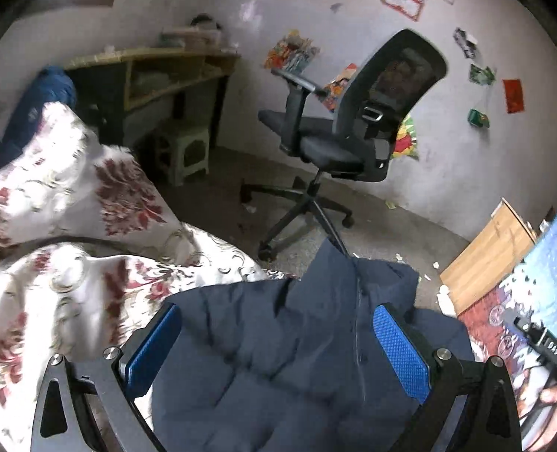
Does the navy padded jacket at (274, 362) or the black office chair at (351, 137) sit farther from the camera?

The black office chair is the farther one.

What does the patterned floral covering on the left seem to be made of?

Fabric

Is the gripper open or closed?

Open

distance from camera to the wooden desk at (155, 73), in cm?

47.1 centimeters.

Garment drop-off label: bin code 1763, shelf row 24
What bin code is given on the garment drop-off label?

1763

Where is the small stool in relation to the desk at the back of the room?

The stool is on the floor, partly under the desk.

